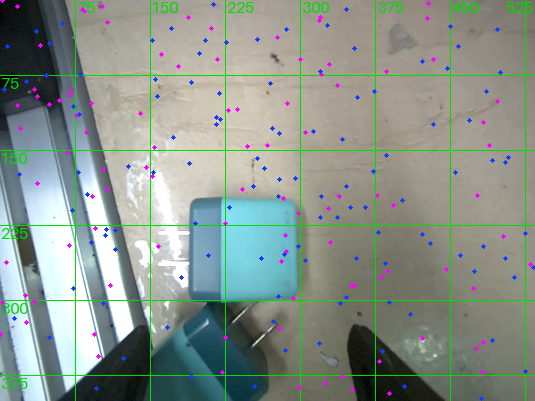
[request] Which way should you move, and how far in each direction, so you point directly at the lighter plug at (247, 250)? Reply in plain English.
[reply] 0.003 m to the left and 0.030 m up should do it.
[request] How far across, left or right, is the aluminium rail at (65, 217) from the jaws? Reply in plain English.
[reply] 0.099 m to the left, approximately.
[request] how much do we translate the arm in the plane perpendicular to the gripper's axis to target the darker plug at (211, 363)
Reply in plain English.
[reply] 0.017 m to the left and 0.004 m down, then it's aligned.
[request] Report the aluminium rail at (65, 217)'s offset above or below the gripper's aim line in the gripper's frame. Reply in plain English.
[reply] Just 0.028 m up.
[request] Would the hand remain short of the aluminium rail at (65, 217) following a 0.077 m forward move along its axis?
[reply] No
